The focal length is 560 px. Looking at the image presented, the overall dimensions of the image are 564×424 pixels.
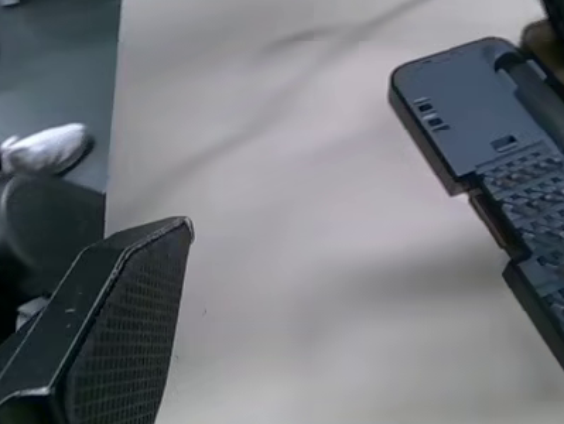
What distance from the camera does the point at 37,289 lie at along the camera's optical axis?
407mm

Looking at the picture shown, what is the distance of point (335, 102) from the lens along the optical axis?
314 mm

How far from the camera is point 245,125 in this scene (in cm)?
30.7

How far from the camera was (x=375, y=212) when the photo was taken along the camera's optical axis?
275 mm

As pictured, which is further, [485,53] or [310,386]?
[485,53]

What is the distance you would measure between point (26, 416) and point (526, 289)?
23.1 cm

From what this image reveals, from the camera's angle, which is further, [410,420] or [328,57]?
[328,57]

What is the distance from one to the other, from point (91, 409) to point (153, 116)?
0.872ft

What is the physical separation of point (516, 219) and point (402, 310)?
0.234ft

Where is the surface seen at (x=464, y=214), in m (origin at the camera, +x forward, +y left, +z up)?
(0.274, -0.091, -0.001)

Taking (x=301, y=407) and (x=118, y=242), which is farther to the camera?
(x=301, y=407)

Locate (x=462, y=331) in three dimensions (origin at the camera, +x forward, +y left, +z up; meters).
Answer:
(0.243, -0.080, -0.053)

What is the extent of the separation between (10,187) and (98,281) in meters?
0.368

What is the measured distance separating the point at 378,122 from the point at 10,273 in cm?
26.9

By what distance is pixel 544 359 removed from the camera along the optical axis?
236 mm

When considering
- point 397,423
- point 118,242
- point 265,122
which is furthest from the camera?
point 265,122

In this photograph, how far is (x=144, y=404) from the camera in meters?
0.080

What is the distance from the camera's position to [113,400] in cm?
6.9

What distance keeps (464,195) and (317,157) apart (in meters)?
0.078

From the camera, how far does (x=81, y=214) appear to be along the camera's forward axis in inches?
17.93

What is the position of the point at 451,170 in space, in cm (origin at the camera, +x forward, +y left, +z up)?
(27.5, -8.5, 2.1)

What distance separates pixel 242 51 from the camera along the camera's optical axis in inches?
13.21

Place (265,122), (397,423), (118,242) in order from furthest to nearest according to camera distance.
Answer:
(265,122), (397,423), (118,242)
